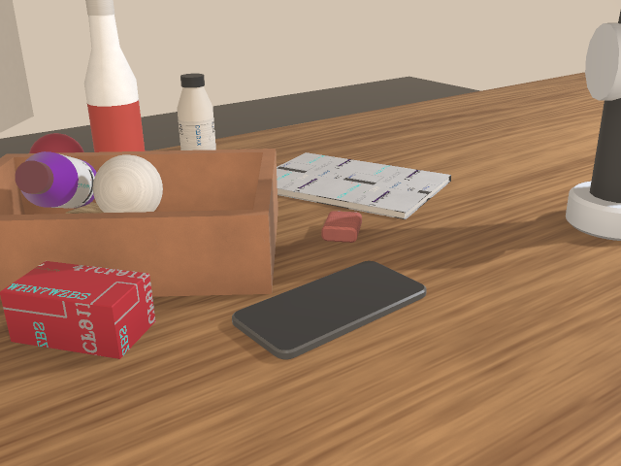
**For this image, determine the depth of the charger at x=342, y=226. In m, please.**
That's 0.673 m.

**For this image, determine the depth of pixel x=469, y=249. In m, please.**
That's 0.658 m.

**For this image, determine the depth of the bottle at x=55, y=181. In m, please.**
That's 0.608 m.

**For this image, determine the depth of the box at x=80, y=309. In m, please.**
That's 0.480 m.

**For this image, determine the depth of the book at x=358, y=184. In m, please.**
That's 0.815 m.

**For this image, determine the depth of pixel x=111, y=69. In m, please.**
That's 0.754 m.

**What's the range from the camera to pixel x=162, y=200 (m)?**
Around 0.741 m.

